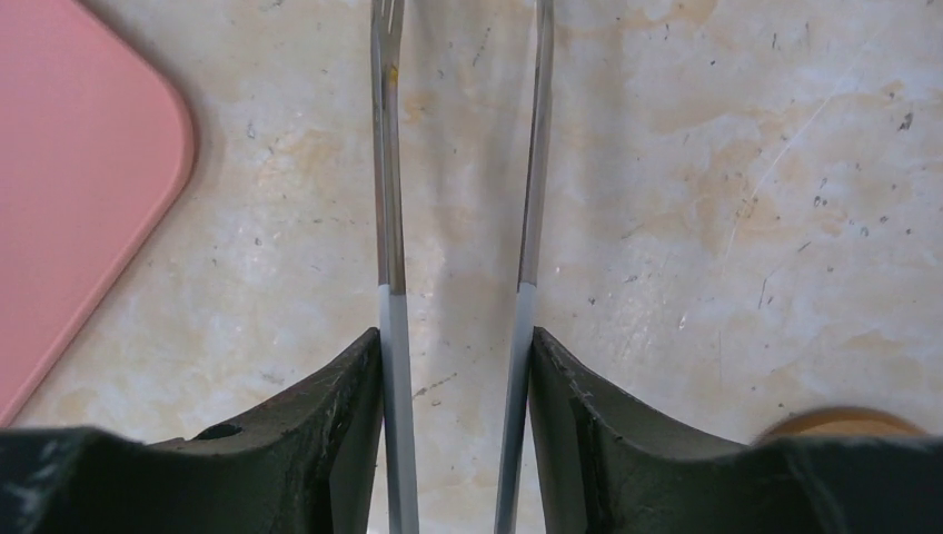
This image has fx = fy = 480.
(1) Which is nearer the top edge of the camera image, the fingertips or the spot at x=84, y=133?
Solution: the spot at x=84, y=133
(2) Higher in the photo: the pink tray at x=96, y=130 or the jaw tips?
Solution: the pink tray at x=96, y=130
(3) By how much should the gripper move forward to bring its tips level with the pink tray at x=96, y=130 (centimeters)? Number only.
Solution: 9.9
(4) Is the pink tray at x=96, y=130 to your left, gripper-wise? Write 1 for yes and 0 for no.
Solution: 1
